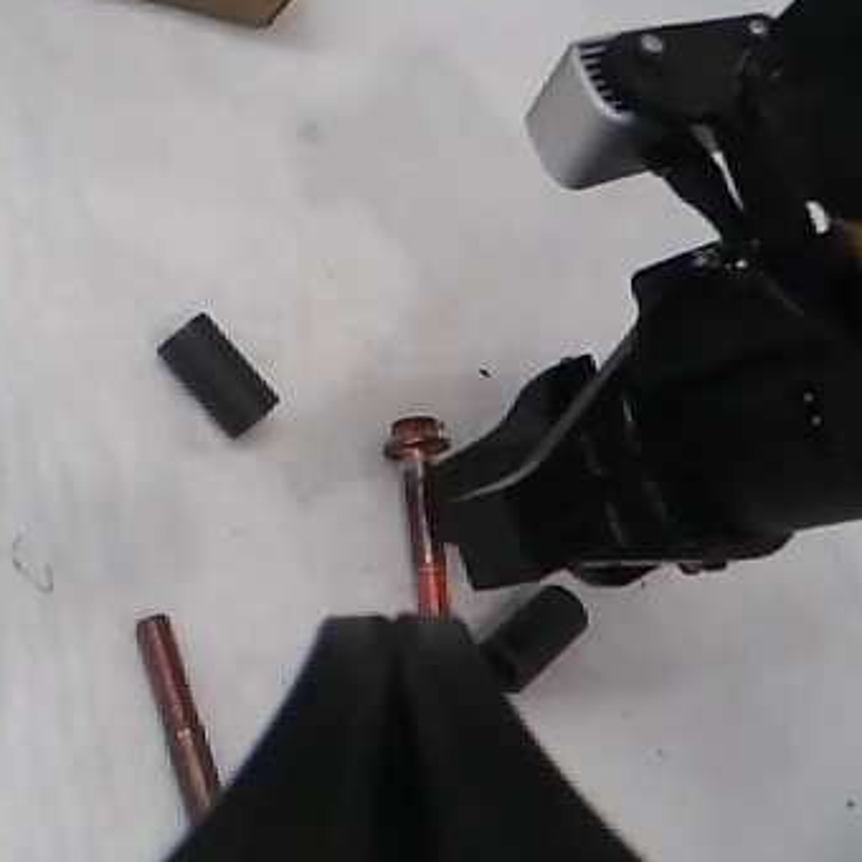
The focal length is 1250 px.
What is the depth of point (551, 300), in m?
0.45
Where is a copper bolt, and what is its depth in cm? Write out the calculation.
Location: (419, 439)
Endpoints: (417, 419), (417, 594)
Span in the image = 594 - 419 = 175 px
True span ≈ 5.3 cm
Depth = focal length * true span / span in the image = 1250 * 5.3 / 175 = 37.9 cm
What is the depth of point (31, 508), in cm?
32.2
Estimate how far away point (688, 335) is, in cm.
25.9
